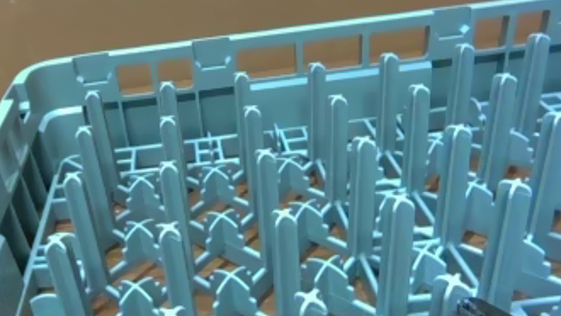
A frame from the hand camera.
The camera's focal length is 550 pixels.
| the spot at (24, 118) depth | 378 mm |
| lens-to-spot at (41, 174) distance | 398 mm |
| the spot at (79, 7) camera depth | 544 mm |
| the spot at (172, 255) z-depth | 265 mm |
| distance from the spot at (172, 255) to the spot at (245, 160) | 161 mm |
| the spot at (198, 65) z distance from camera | 431 mm |
